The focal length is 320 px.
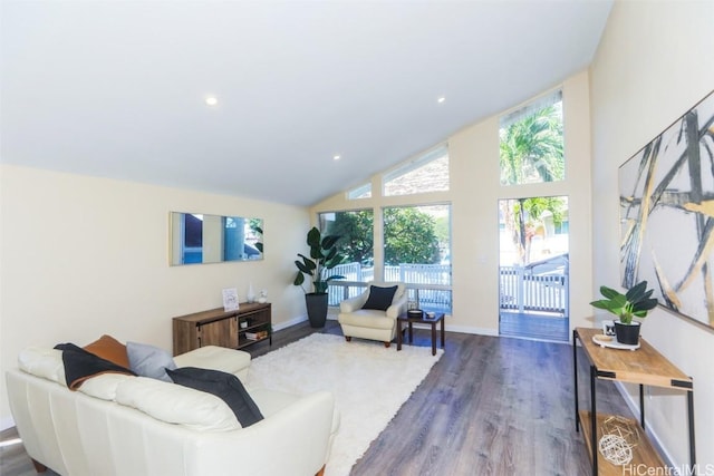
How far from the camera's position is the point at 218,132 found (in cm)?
309

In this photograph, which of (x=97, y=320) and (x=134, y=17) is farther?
(x=97, y=320)

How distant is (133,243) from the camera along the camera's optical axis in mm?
3445

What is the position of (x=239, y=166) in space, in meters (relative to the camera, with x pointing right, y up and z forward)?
(-1.45, 0.88, 3.91)

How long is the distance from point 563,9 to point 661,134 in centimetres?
166

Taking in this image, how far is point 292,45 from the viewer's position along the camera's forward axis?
2.37 meters

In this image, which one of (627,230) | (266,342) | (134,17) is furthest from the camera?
(266,342)

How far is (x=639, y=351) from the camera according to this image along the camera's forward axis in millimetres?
2020

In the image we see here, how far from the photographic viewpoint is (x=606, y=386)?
127 inches

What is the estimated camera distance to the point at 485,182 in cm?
505

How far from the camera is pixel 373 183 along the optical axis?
596 cm

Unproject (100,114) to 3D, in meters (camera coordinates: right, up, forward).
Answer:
(-1.97, 0.95, 2.43)

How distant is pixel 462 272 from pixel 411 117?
8.64 feet

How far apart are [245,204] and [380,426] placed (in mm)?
3694

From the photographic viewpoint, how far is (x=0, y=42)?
1.75 metres

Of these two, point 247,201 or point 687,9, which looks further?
point 247,201

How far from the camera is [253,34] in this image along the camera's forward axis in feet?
7.14

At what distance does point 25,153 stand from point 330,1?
2.67 m

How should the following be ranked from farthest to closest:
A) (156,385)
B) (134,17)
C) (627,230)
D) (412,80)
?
1. (412,80)
2. (627,230)
3. (134,17)
4. (156,385)

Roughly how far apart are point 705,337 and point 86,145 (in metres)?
4.39

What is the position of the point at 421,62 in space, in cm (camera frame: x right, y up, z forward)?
(61, 166, 300)

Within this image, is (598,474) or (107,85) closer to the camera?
(598,474)

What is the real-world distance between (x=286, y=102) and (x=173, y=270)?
2.48 m
